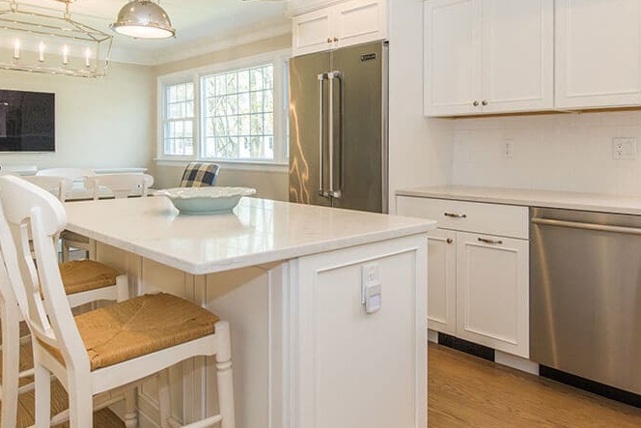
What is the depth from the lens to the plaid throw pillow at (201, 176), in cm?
431.2
